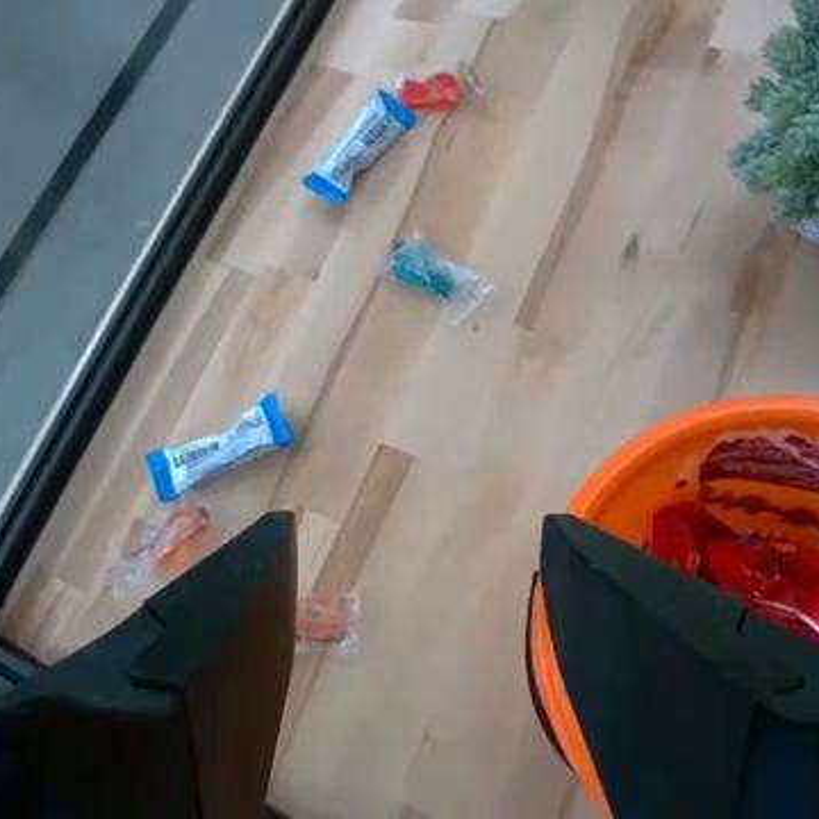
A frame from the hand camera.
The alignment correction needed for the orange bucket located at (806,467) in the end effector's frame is 162 millimetres right and 58 millimetres down.
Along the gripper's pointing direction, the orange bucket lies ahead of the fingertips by 160 millimetres.
